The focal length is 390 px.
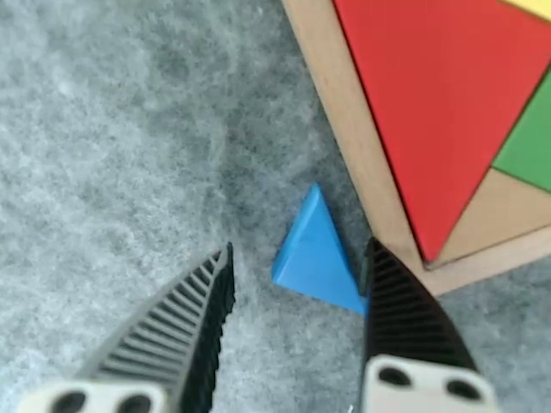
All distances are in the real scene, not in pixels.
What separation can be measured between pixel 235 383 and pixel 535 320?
11.6 centimetres

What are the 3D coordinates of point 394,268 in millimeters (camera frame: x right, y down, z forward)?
(35, 18, 108)

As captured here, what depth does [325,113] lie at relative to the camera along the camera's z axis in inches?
4.53

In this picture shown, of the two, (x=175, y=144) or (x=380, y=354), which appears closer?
(x=380, y=354)

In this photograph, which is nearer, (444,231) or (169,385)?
(169,385)

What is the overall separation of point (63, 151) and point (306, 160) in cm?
7.4

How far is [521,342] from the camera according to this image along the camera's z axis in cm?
14.8

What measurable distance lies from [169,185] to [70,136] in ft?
0.105

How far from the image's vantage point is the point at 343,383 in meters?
0.162

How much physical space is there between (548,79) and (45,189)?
0.491ft

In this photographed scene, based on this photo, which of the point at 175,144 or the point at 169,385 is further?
the point at 175,144

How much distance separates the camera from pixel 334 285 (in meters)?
0.132

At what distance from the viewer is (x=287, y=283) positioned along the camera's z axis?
0.431 ft

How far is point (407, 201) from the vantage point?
4.78 inches

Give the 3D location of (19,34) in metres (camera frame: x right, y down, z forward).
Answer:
(-0.065, -0.044, 0.102)

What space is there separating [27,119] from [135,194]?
37mm

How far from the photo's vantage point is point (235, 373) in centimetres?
15.6

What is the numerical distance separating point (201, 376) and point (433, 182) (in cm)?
8.4

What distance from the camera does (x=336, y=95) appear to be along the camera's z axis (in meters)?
0.107

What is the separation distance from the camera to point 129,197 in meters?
0.126

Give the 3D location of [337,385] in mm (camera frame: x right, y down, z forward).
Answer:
(29, 75, 162)
